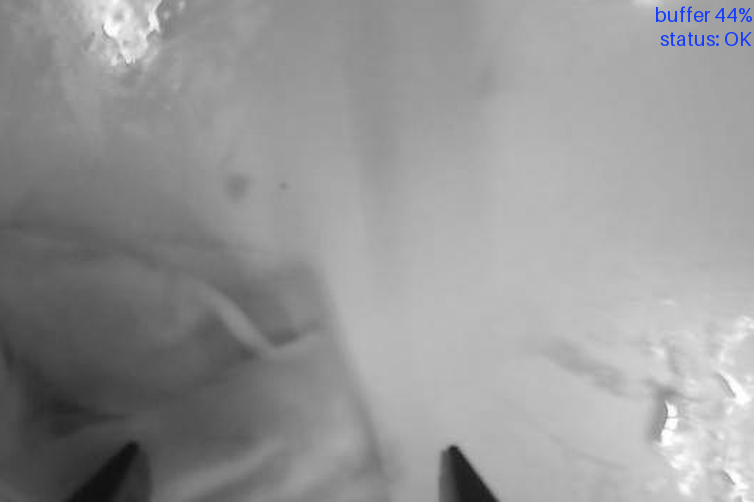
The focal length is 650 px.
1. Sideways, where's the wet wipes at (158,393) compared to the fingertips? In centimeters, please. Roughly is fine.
3 left
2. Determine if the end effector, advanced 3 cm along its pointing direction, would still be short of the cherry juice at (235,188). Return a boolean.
true
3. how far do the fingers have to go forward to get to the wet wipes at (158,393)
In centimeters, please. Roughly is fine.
4
